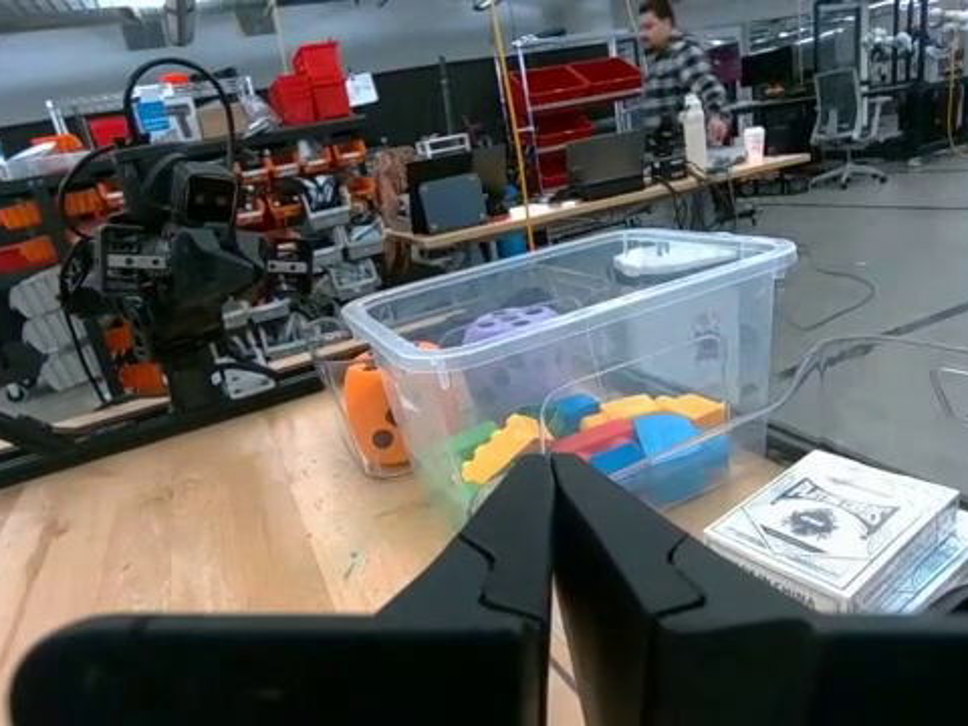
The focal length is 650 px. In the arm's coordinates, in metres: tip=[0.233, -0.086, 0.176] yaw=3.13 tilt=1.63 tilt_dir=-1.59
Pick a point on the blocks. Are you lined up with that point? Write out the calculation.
Blocks: at (610, 436)
Where the gripper would land, going straight down: below the picture
Gap right in the picture ≈ 0.045 m
Gap up in the picture ≈ 0.241 m
Picture right, in the arm's axes = (cos(yaw), sin(yaw)) = (cos(3.13), sin(3.13)) = (-1.000, 0.012)
Picture up, in the arm's axes = (-sin(yaw), cos(yaw)) = (-0.012, -1.000)
Move = gap right × picture right + gap up × picture up = 0.045 × (-1.000, 0.012) + 0.241 × (-0.012, -1.000) = (-0.048, -0.240) m
Goal = tip + move = (0.233, -0.086) + (-0.048, -0.240) = (0.185, -0.326) m
Distance to move = √((-0.048)² + (-0.240)²) = 0.245 m
Lined up (within 0.02 m)? 0.245 ≥ 0.02, so no
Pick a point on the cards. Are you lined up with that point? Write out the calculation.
Cards: at (852, 519)
Where the gripper would land, going straight down: below the picture
Gap right in the picture ≈ 0.131 m
Gap up in the picture ≈ 0.149 m
Picture right, in the arm's axes = (cos(yaw), sin(yaw)) = (cos(3.13), sin(3.13)) = (-1.000, 0.012)
Picture up, in the arm's axes = (-sin(yaw), cos(yaw)) = (-0.012, -1.000)
Move = gap right × picture right + gap up × picture up = 0.131 × (-1.000, 0.012) + 0.149 × (-0.012, -1.000) = (-0.133, -0.147) m
Goal = tip + move = (0.233, -0.086) + (-0.133, -0.147) = (0.100, -0.233) m
Distance to move = √((-0.133)² + (-0.147)²) = 0.198 m
Lined up (within 0.02 m)? 0.198 ≥ 0.02, so no
